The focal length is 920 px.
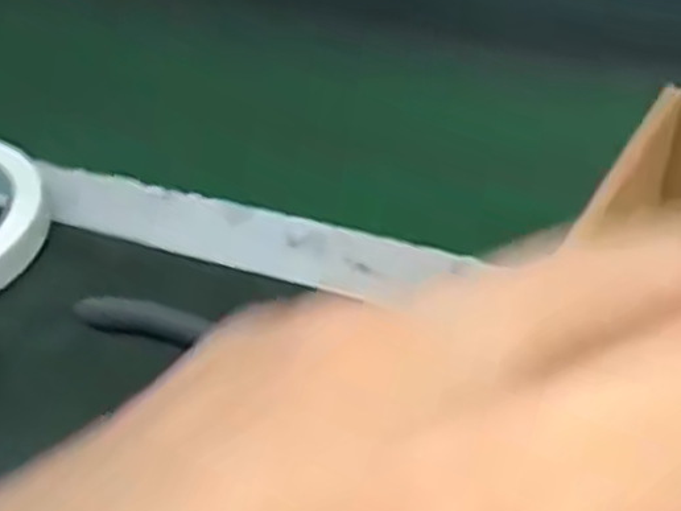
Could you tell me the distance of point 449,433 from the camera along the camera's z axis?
0.08 meters

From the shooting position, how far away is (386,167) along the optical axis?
0.84 m

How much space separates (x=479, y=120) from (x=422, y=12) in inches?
4.71

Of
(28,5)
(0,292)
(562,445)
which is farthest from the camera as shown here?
(28,5)

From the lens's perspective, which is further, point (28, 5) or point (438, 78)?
point (28, 5)

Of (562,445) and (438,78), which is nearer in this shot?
(562,445)

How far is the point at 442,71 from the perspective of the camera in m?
0.83

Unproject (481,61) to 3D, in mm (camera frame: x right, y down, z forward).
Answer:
(129, -178, 850)

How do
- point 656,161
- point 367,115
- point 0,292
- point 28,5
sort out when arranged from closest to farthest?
point 656,161 < point 0,292 < point 367,115 < point 28,5

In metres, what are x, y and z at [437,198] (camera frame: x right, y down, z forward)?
(0.092, -0.054, 0.873)

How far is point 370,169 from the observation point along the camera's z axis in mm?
826

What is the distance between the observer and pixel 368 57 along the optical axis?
2.572ft

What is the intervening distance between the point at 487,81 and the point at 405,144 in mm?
100

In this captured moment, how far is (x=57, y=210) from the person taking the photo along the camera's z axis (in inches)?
15.44

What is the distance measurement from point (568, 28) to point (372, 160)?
0.744 feet

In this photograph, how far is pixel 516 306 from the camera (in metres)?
0.10

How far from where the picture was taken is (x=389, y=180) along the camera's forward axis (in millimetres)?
840

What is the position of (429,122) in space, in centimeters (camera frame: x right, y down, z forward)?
(8.1, -12.1, 84.0)

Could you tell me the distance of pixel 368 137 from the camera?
0.81 m

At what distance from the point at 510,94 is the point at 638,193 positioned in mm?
595

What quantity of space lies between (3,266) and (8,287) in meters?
0.01

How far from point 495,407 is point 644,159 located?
23.8cm

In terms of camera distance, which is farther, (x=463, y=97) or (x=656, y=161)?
(x=463, y=97)
